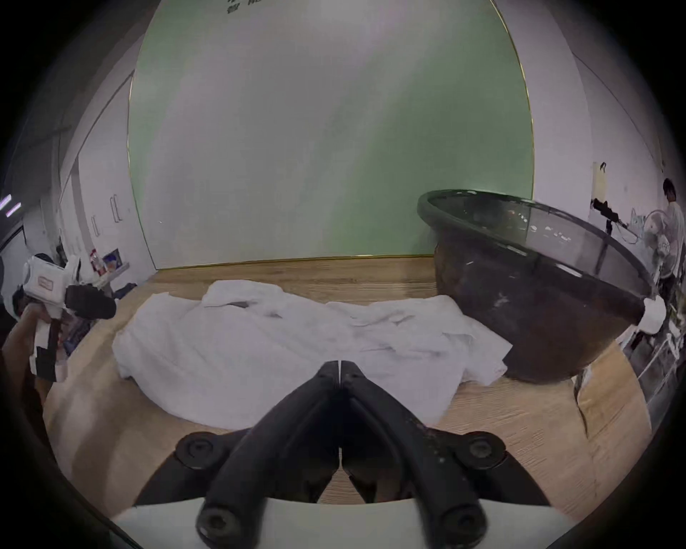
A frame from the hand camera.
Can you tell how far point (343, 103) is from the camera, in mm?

Maybe 297mm.

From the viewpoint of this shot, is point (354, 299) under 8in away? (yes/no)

no

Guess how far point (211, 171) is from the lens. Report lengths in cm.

About 37.2cm.

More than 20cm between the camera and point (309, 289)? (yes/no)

yes

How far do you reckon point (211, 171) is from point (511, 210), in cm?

Estimated: 66.8cm.

